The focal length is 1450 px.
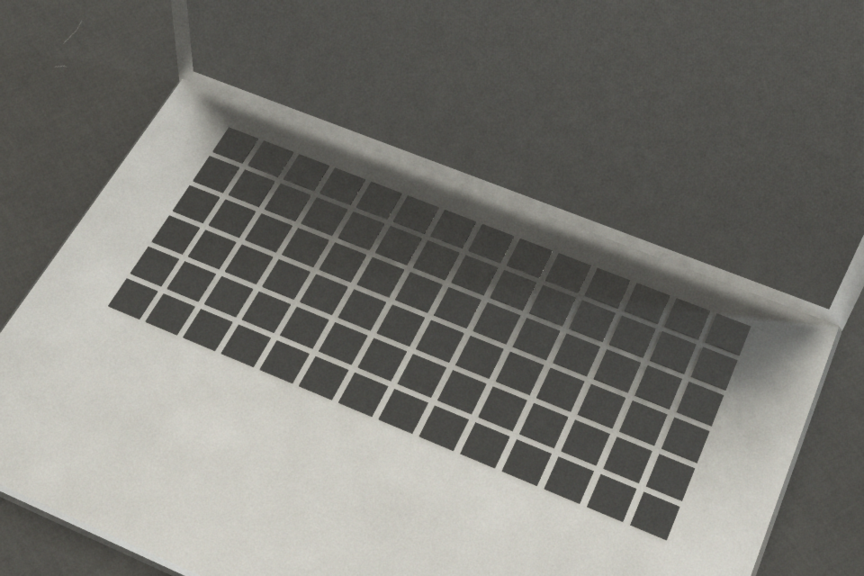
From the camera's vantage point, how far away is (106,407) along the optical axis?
0.62m

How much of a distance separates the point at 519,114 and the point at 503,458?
0.490ft

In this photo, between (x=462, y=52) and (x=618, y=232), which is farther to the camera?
(x=618, y=232)

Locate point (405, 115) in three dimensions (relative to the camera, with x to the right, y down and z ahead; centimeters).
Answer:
(-1.2, -7.9, 66.3)

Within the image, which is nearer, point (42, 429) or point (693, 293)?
point (42, 429)

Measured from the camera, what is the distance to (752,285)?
0.65 metres

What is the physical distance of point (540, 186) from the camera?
660 mm

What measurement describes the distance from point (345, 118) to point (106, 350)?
6.14 inches

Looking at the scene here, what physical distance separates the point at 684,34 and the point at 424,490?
0.694 feet

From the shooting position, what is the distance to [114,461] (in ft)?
1.98

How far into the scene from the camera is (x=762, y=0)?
535mm

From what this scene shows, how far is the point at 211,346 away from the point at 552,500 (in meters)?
0.16

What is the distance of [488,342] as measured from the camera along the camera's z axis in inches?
25.06

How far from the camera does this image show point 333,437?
611 millimetres

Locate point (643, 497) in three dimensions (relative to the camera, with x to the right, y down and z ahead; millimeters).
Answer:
(87, 86, 597)

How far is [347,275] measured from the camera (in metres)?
0.65

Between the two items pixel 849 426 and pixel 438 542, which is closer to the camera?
pixel 438 542
